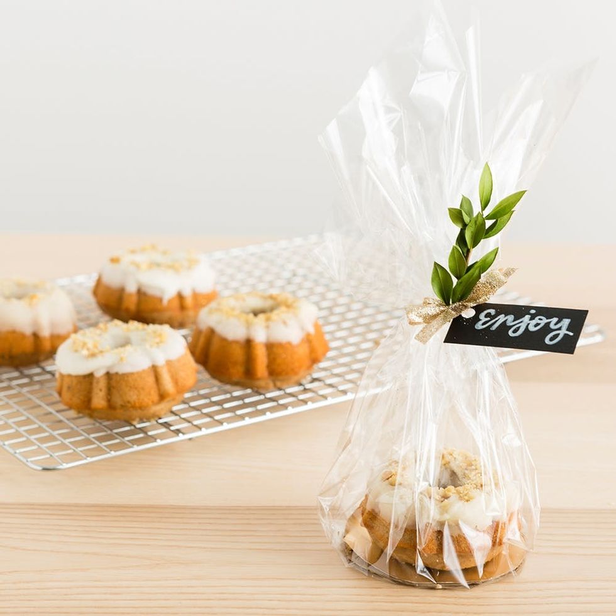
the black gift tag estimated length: 73 mm
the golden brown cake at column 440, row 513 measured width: 85 mm
